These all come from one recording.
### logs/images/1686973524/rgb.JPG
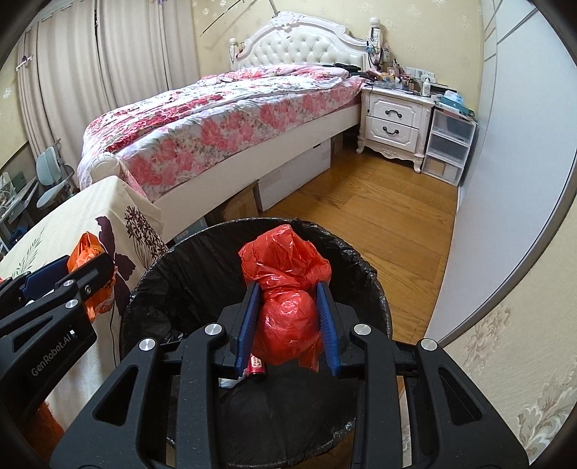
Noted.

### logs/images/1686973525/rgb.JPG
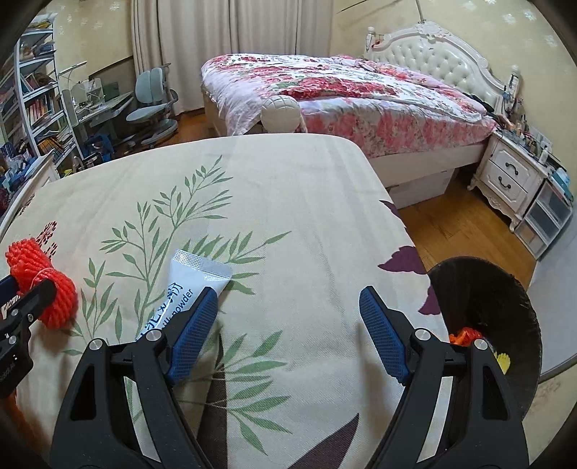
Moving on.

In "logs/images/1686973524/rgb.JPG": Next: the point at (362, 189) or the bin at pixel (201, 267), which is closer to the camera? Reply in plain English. Checking the point at (362, 189) against the bin at pixel (201, 267), the one with less depth is the bin at pixel (201, 267).
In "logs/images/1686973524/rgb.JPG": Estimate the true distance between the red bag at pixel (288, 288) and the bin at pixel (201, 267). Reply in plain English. The direct distance between the red bag at pixel (288, 288) and the bin at pixel (201, 267) works out to 19.2 centimetres.
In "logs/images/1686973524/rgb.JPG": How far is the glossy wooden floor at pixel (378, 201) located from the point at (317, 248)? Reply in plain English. The Euclidean distance from the glossy wooden floor at pixel (378, 201) to the point at (317, 248) measures 107.1 centimetres.
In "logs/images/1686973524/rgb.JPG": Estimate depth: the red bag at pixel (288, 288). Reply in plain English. The z-distance from the camera to the red bag at pixel (288, 288) is 11.2 centimetres.
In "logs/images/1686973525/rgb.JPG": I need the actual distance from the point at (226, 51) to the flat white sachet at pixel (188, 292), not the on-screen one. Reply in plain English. Between the point at (226, 51) and the flat white sachet at pixel (188, 292), the distance is 287.6 centimetres.
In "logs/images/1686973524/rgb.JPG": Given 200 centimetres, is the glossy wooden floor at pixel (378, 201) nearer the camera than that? yes
